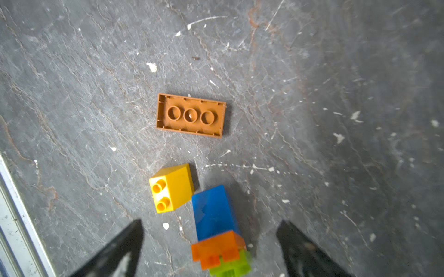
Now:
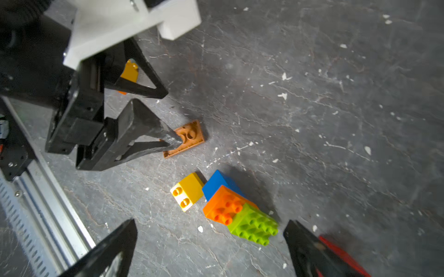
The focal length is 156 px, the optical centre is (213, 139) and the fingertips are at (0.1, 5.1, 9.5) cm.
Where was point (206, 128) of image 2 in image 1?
[229, 119]
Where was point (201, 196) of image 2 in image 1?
[186, 201]
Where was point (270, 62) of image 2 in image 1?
[352, 86]
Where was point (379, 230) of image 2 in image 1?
out of view
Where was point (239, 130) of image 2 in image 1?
[267, 147]
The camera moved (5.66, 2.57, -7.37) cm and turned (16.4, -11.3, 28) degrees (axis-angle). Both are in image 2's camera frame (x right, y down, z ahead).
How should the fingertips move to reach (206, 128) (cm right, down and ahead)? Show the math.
Match in image 1: (229, 119)
Lens distortion: small
With the camera's turn undone = (229, 119) rotated by (-16.4, 11.3, -28) degrees = (259, 149)
Parallax in x = 259 - 206 = 53 px
Pixels from centre = 259 - 213 = 46 px
Depth = (focal length * move right - pixels from centre * move ahead) / parallax = (156 * 5.66 - 46 * (-7.37)) / 53 = (882.96 - (-339.02)) / 53 = 1221.98 / 53 = 23.1 cm
Right of the camera ≈ -1.1 cm
Down from the camera ≈ -1.4 cm
Offset = (right, down, depth) - fingertips = (-1.1, -1.4, 23.1) - (0.1, 5.1, 9.5) = (-1.2, -6.5, 13.6) cm
Between the fingers? no
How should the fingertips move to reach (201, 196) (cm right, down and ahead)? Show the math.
Match in image 1: (186, 201)
Lens distortion: small
With the camera's turn undone = (186, 201) rotated by (-16.4, 11.3, -28) degrees = (264, 259)
Parallax in x = 264 - 201 = 63 px
Pixels from centre = 264 - 213 = 51 px
Depth = (focal length * move right - pixels from centre * move ahead) / parallax = (156 * 5.66 - 51 * (-7.37)) / 63 = (882.96 - (-375.87)) / 63 = 1258.83 / 63 = 20.0 cm
Right of the camera ≈ -1.5 cm
Down from the camera ≈ 6.8 cm
Offset = (right, down, depth) - fingertips = (-1.5, 6.8, 20.0) - (0.1, 5.1, 9.5) = (-1.6, 1.7, 10.5) cm
Between the fingers? no
